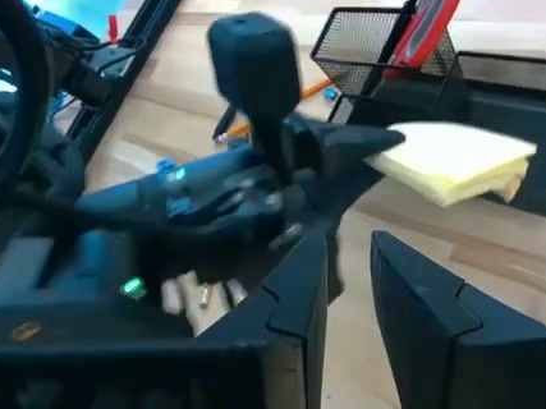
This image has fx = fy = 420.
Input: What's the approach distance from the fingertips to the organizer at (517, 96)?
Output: Something like 10.7 inches.
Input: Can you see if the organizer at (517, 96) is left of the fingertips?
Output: no
